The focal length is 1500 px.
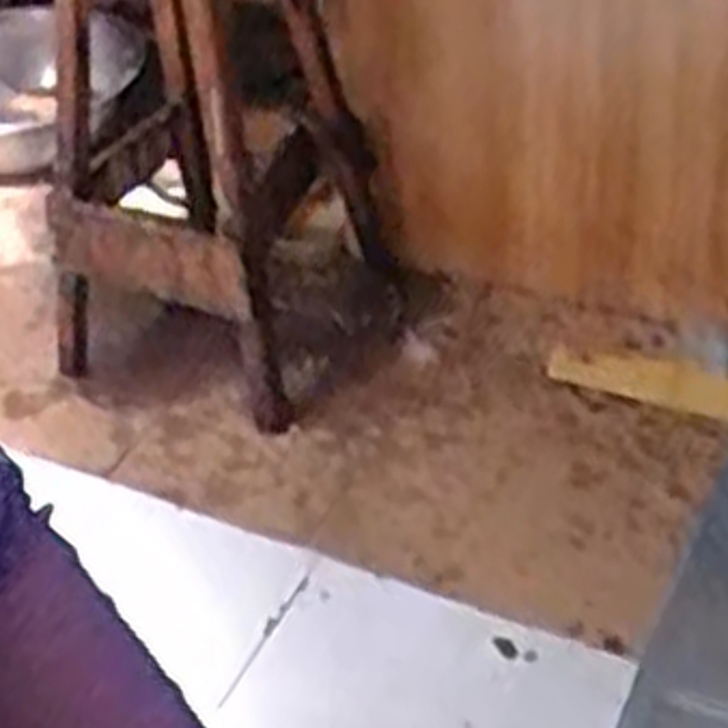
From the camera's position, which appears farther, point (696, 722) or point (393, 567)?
point (393, 567)

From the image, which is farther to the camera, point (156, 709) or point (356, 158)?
point (356, 158)

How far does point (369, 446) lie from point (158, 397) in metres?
0.28

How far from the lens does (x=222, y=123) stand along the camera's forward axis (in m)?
1.63

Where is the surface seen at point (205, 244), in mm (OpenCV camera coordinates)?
(-183, -138, 1723)

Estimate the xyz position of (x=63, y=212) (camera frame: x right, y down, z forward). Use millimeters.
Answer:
(-371, -187, 1829)

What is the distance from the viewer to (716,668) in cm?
78.6

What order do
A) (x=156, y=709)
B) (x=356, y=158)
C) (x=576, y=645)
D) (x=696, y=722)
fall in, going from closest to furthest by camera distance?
(x=156, y=709) < (x=696, y=722) < (x=576, y=645) < (x=356, y=158)

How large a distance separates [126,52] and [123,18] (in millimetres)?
99

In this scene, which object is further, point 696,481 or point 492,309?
point 492,309

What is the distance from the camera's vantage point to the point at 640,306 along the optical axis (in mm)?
1986

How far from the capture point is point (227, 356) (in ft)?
5.95

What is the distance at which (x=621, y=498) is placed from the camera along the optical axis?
168.3cm

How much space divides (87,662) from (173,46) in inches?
59.61

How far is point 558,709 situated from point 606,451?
0.31 meters

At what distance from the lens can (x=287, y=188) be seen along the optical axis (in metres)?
1.98

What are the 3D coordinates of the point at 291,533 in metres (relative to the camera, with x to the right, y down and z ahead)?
(-0.088, 0.205, 1.814)

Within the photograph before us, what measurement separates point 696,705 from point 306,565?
3.365 ft

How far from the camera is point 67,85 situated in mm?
1738

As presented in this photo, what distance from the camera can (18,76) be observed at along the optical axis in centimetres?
240.9

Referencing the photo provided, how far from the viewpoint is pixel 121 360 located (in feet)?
6.16

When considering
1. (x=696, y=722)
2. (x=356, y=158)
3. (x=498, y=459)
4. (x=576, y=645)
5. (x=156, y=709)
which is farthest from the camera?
(x=356, y=158)

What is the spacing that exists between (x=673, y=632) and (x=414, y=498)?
1.00m
